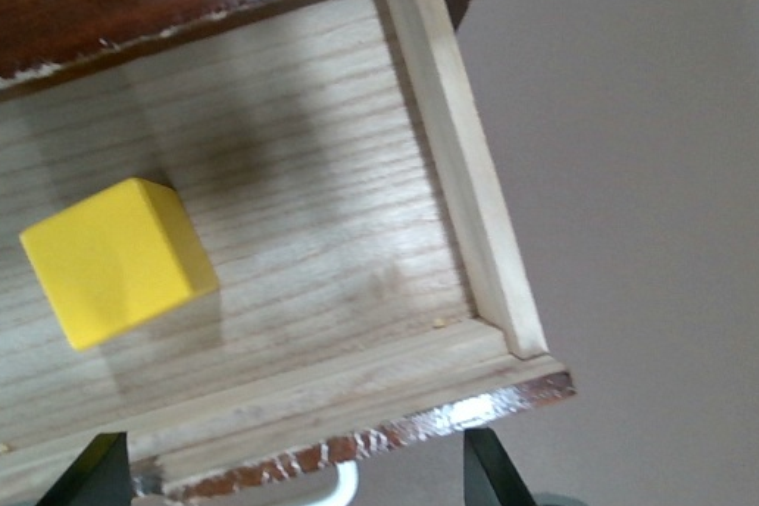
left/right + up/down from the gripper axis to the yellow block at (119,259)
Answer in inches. 2.6 in left; 1.8 in up
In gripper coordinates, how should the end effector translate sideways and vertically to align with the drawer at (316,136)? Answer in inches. 0.2 in right; 3.6 in up
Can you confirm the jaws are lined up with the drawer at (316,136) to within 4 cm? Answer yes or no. no
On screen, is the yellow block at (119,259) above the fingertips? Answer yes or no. yes
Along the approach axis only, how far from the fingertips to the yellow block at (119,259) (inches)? around 2.0 in
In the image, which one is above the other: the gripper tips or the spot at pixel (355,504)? the gripper tips
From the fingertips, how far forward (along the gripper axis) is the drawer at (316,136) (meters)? around 0.103 m
